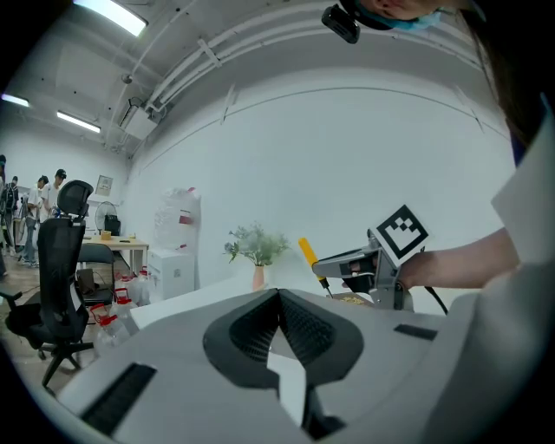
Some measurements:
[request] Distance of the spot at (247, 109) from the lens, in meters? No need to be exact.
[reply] 0.94 meters
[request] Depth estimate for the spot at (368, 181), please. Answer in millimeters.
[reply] 585 millimeters
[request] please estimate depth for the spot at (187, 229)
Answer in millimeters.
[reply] 915 millimeters
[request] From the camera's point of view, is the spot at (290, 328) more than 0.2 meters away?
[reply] no
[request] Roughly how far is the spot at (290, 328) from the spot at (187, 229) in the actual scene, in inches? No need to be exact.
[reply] 43 inches
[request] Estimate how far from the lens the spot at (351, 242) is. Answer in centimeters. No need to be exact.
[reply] 60 centimeters
